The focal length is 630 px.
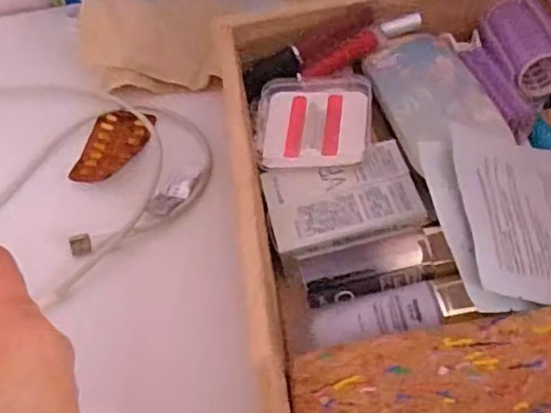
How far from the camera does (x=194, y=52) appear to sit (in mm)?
499

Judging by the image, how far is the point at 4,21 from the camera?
56.3 centimetres

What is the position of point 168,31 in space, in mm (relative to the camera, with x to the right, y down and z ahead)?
(-84, -138, 501)

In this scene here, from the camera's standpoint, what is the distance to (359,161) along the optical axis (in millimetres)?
393

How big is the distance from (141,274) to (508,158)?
0.226 meters

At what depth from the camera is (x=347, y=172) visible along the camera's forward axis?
15.35 inches

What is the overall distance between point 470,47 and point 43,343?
34.8 centimetres

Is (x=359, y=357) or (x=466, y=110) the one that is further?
(x=466, y=110)

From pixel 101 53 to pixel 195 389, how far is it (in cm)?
26.8

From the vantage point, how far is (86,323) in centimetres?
35.7

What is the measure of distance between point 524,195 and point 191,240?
0.201m

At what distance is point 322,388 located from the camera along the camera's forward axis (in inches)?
11.69

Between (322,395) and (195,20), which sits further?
(195,20)

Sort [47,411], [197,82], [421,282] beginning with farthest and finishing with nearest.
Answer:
[197,82], [421,282], [47,411]

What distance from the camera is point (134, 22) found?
1.623 ft

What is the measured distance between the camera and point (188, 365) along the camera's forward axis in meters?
0.351

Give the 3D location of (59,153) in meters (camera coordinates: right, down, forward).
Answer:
(-0.152, -0.037, 0.451)

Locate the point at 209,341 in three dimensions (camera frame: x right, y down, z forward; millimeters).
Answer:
(-37, 77, 362)

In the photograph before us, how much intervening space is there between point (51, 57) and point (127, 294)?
0.920 ft

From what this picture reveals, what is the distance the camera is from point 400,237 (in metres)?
0.358

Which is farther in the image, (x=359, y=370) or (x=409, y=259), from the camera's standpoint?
(x=409, y=259)

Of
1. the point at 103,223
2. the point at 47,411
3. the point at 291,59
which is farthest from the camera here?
the point at 291,59

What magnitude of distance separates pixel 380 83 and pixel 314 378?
205 millimetres
